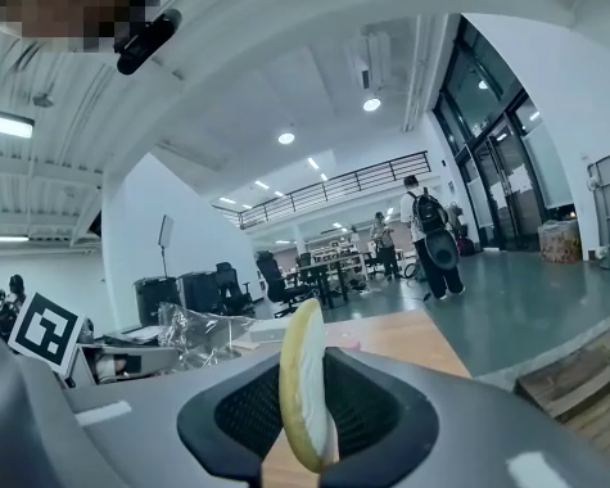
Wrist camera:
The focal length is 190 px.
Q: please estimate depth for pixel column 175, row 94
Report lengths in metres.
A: Around 1.24 metres.
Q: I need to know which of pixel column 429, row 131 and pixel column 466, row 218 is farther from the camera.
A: Pixel column 429, row 131, I'd say.
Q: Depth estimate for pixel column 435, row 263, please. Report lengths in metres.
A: Around 1.84 metres.
